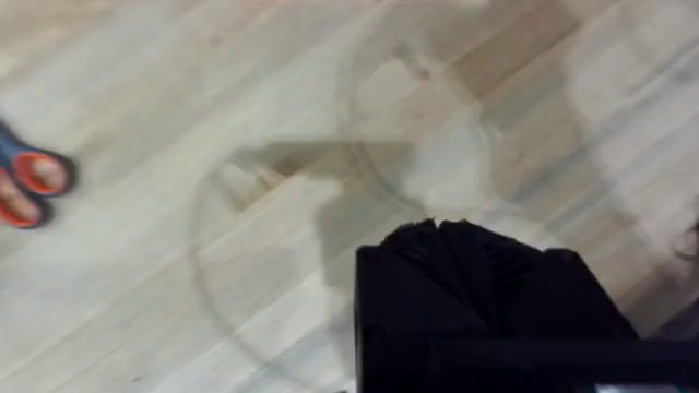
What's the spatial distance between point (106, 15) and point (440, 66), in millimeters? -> around 326 mm
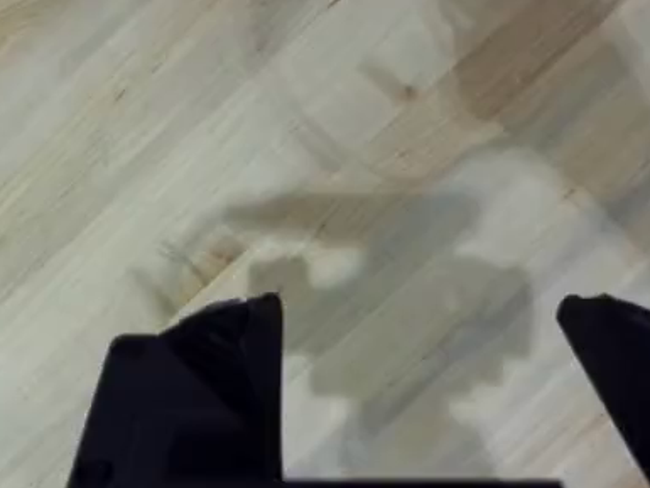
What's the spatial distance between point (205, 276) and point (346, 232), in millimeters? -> around 107 mm
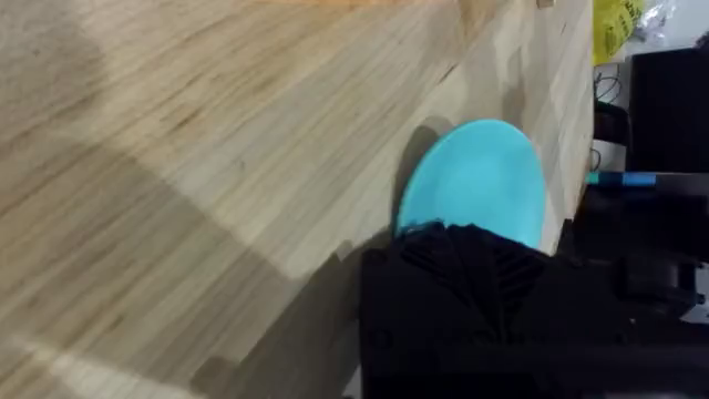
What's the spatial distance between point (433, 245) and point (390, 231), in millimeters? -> around 21 mm
